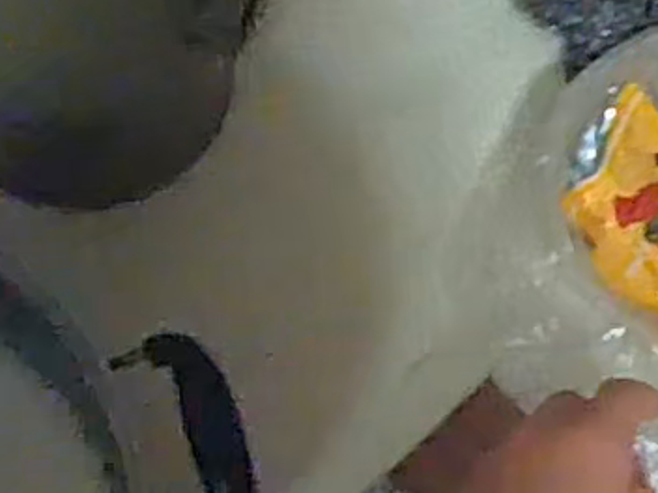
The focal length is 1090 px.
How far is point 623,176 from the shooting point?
57.3 centimetres

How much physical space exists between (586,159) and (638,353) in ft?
0.383

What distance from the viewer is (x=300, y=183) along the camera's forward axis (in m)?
0.635

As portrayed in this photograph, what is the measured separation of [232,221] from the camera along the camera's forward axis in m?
0.621

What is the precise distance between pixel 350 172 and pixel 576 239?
15.9 cm

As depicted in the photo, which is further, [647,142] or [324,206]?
[324,206]

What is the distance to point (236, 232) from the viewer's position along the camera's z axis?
622 millimetres

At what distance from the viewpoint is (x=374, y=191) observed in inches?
25.57

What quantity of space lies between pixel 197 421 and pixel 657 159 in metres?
0.314

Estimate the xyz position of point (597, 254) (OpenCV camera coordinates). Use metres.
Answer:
(0.137, 0.004, 0.566)

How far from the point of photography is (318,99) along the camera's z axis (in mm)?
635

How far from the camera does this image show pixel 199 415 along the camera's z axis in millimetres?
392

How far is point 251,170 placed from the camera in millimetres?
623

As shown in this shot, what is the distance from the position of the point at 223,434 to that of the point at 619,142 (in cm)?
28.8

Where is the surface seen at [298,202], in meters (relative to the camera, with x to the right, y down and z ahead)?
(-0.018, -0.026, 0.635)

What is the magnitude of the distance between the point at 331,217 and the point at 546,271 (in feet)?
0.548

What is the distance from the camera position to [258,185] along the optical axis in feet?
2.053

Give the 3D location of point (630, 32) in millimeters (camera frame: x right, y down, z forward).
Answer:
(154, -110, 569)

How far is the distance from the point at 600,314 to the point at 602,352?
0.061 ft
